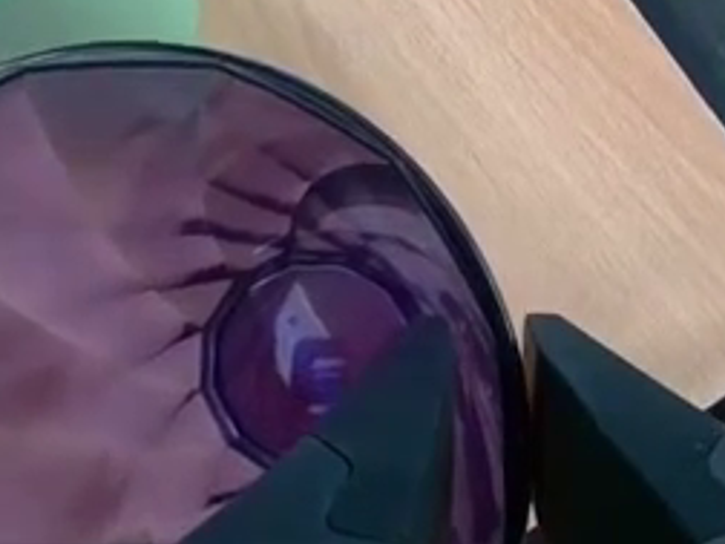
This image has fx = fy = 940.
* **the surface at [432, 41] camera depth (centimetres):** 25.9
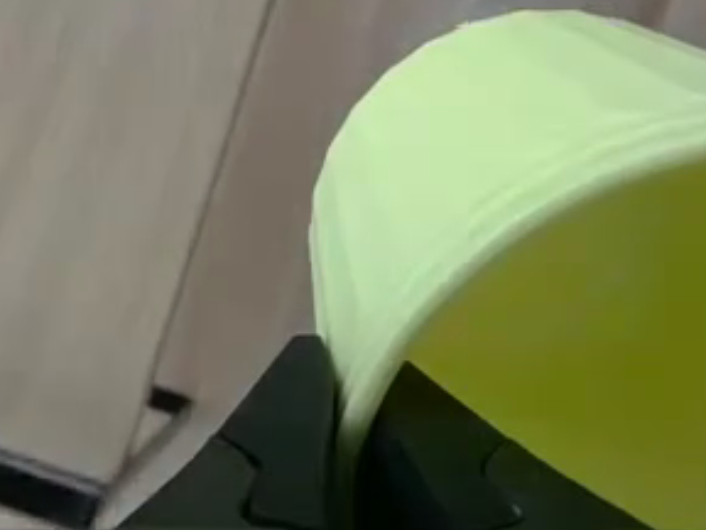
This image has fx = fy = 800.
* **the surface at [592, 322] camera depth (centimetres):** 15.1
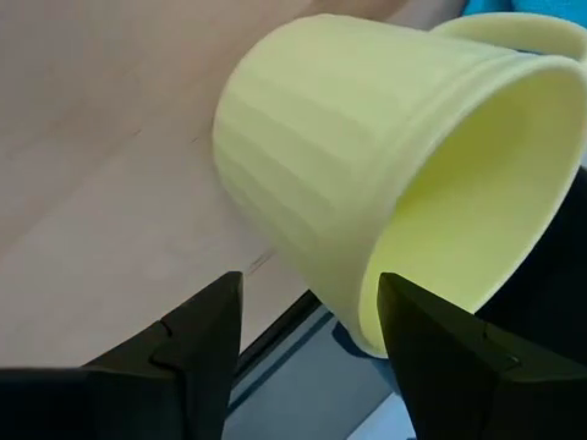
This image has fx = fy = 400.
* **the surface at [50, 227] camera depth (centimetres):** 13.4
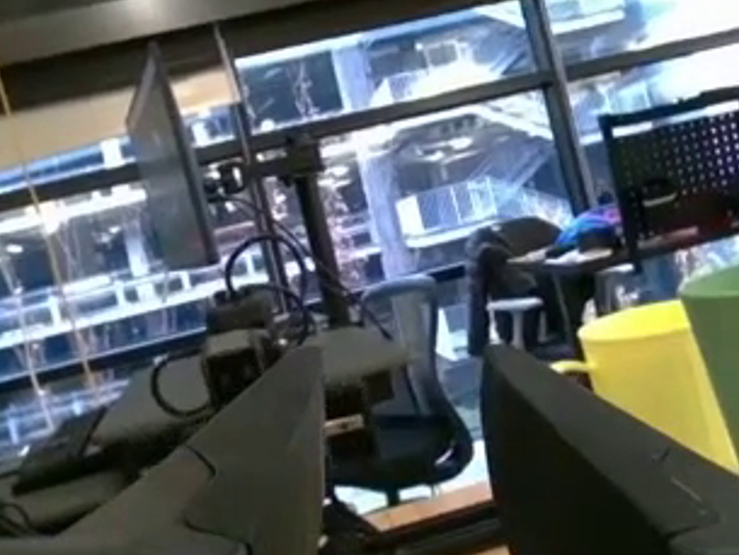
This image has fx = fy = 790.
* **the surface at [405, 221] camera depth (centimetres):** 365.3
